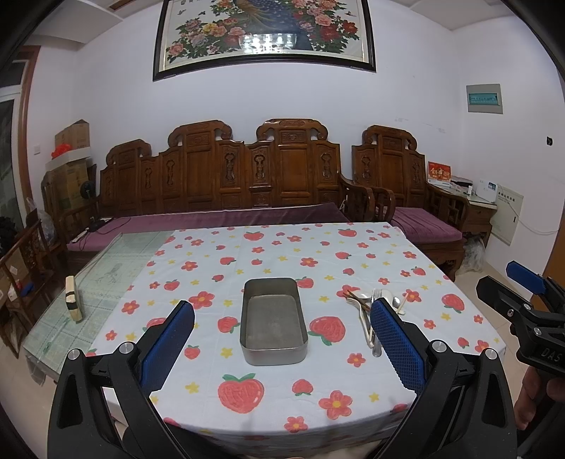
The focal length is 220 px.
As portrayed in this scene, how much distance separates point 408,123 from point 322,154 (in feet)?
2.834

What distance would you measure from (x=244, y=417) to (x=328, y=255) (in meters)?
0.556

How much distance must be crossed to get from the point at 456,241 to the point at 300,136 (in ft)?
4.342

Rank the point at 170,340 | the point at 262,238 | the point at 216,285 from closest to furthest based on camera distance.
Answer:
the point at 170,340 < the point at 216,285 < the point at 262,238

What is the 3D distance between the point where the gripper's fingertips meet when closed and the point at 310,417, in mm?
283

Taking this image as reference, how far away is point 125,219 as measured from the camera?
1465 mm

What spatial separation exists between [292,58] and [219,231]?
1.415 m

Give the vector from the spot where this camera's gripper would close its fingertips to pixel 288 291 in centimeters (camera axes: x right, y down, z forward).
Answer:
(1.6, 9.4, 40.3)

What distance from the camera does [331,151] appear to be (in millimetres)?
1499

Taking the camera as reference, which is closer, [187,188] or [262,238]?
[262,238]

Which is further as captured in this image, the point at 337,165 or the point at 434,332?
the point at 337,165

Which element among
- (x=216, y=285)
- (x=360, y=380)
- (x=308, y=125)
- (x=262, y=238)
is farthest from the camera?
(x=308, y=125)

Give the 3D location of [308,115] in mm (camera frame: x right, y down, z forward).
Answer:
(197, -930, 1429)

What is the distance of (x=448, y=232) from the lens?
42.58 inches

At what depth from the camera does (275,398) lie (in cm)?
29.4

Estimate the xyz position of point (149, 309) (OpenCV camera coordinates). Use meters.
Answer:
(-0.350, 0.183, 0.473)

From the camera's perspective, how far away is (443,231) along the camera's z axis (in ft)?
3.568

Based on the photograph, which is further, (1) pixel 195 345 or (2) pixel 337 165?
(2) pixel 337 165

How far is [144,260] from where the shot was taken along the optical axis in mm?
694

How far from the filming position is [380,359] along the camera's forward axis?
34.9 centimetres

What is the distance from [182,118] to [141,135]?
411 millimetres

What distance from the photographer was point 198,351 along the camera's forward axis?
379 millimetres

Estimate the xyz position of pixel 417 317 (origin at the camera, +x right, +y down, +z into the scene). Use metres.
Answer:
(0.333, 0.190, 0.436)

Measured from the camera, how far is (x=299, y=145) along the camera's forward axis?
148.3 centimetres

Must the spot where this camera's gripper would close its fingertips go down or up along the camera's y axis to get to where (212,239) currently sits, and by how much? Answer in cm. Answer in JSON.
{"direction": "up", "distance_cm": 3.7}

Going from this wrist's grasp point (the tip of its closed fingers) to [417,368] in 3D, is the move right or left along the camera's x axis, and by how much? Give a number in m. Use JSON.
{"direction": "right", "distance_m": 0.051}

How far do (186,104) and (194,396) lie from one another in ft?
5.889
